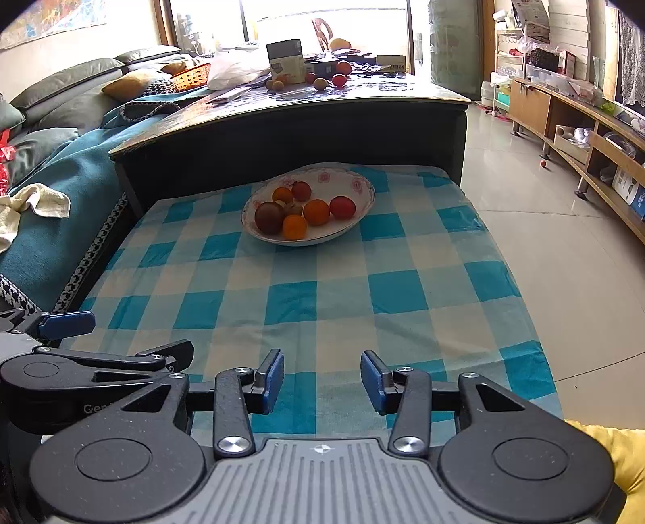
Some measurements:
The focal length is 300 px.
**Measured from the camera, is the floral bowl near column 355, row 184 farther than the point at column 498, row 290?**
yes

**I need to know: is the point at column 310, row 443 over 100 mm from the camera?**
no

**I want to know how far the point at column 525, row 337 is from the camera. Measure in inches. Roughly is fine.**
9 in

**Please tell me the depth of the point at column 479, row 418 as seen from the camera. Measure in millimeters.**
61 mm

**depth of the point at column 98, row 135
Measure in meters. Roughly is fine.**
0.61 m

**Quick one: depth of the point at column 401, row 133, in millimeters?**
407 mm

